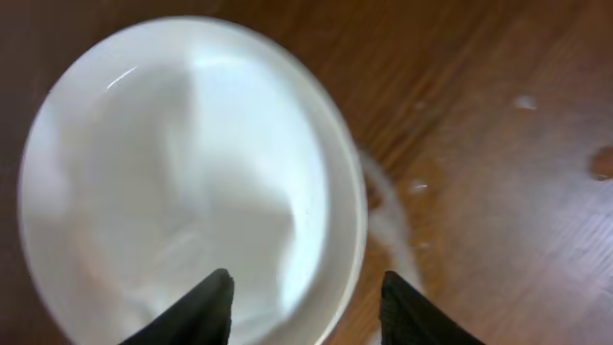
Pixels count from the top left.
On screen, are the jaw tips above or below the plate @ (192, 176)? In the photo, the jaw tips are below the plate @ (192, 176).
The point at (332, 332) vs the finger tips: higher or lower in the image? The point at (332, 332) is lower in the image.
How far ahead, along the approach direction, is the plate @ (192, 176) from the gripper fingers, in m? Something like 0.085 m.
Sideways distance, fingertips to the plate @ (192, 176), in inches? Looks like 2.5 in left.
